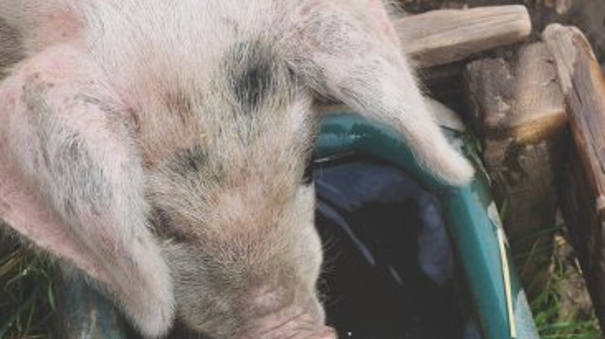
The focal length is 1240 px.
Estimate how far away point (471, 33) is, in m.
3.059
